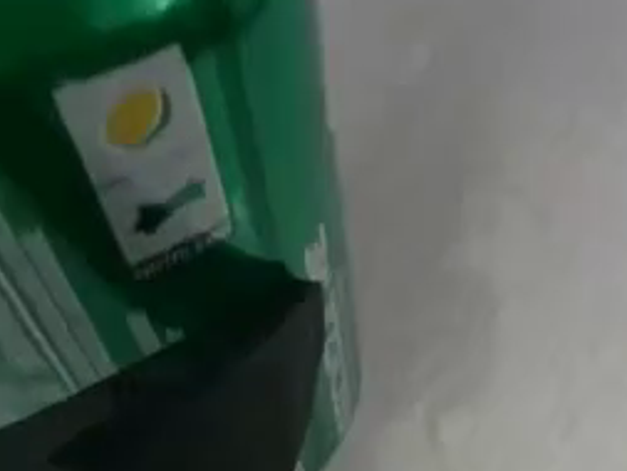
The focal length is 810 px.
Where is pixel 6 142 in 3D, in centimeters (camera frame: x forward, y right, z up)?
(7.9, -2.7, 0.9)

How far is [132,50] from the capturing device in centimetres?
7.7

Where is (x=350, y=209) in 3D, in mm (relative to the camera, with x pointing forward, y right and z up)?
(205, 10, 7)

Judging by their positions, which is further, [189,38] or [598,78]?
[598,78]

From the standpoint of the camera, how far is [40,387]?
10.7cm

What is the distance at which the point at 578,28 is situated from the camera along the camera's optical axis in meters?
0.243

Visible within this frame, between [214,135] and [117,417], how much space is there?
0.100 ft

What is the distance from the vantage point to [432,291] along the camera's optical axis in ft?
0.608

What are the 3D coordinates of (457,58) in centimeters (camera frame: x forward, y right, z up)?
(23.9, 4.4, 5.4)

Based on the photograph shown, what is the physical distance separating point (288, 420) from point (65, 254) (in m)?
0.031

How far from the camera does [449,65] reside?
237mm

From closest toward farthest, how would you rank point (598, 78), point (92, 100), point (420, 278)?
1. point (92, 100)
2. point (420, 278)
3. point (598, 78)

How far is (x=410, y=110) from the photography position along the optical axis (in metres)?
0.226

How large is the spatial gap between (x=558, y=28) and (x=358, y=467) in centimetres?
15.5

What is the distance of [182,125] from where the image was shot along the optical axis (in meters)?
0.085

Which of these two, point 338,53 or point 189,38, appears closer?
point 189,38

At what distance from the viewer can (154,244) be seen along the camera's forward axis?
3.68 inches

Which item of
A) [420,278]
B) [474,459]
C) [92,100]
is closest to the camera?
[92,100]

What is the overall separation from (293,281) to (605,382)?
87 mm

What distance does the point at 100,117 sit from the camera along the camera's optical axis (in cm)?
8.0

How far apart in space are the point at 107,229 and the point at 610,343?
12.0 centimetres

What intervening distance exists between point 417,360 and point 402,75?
97 millimetres
